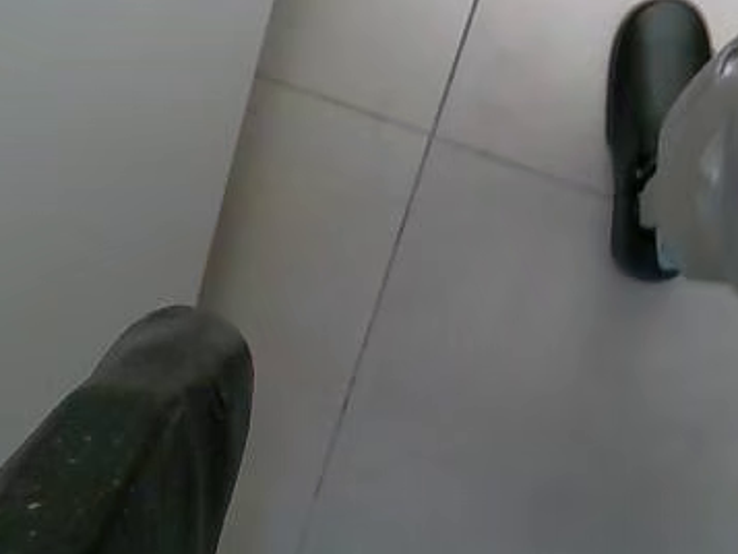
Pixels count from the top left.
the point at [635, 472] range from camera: 632 mm
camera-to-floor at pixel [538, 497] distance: 652 mm
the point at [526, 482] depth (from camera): 651 mm
